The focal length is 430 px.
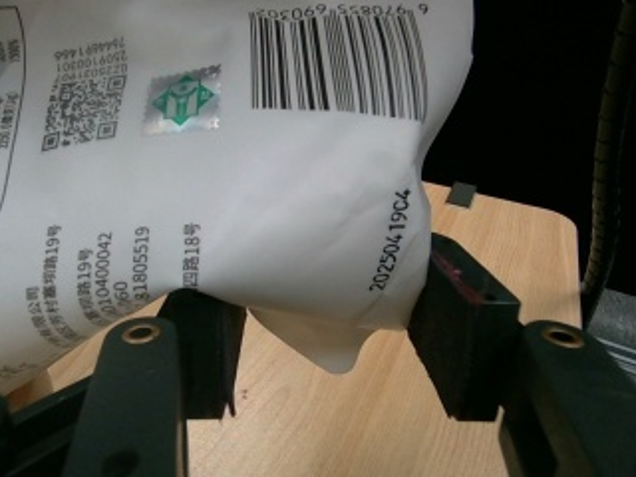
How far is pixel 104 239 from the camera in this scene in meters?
0.066

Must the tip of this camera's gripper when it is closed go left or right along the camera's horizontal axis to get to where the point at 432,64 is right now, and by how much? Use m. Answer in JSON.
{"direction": "right", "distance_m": 0.018}

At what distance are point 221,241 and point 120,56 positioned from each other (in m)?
0.040

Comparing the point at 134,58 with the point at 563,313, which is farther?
the point at 563,313

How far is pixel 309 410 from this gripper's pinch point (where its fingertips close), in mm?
118

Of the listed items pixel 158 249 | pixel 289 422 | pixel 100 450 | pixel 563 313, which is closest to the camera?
pixel 100 450

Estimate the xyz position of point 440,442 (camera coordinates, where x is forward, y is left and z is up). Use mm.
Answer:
(196, -54, -91)

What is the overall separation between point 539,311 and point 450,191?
0.158m

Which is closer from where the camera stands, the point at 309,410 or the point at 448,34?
the point at 448,34

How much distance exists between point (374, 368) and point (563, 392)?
178 mm

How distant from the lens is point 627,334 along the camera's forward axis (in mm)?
1079

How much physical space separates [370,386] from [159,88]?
0.606 ft

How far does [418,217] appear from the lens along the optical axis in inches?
2.84

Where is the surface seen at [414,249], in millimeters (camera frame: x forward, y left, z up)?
(74, -16, -2)

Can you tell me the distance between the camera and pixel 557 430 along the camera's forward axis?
0.054 m

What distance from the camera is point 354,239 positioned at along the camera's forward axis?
69 mm

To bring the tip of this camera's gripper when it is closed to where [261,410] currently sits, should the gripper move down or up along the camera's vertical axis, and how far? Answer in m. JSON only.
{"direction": "down", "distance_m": 0.075}

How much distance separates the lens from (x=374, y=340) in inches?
9.64

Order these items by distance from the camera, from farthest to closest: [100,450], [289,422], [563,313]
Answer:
[563,313]
[289,422]
[100,450]

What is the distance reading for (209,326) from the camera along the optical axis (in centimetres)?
6.8

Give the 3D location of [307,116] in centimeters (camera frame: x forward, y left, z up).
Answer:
(6.9, 0.2, 2.0)

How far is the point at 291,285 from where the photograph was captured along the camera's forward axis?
6.9cm

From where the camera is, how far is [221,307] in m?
0.069

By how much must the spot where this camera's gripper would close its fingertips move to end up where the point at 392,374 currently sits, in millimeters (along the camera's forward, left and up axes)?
(112, -37, -64)

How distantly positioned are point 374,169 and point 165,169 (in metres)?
0.033

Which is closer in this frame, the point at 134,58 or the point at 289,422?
the point at 134,58
